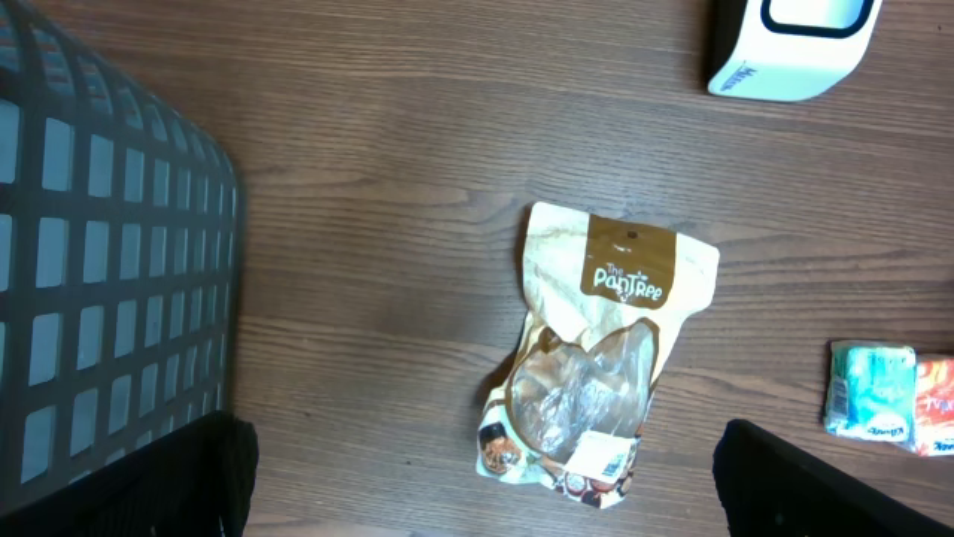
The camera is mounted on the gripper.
(1) I'm trying to figure out where the barcode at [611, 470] is compared to the tips of the gripper fingers. Can you give me x, y, z in centimetres? The axes follow the camera: x right, y down, z forward.
Solution: (10.3, 12.2, 27.7)
(2) Determine where the packet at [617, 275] lies with respect to the gripper's fingertips, reporting x, y, z in centimetres with camera axes x right, y down, z forward.
Solution: (10.1, -3.0, 25.7)
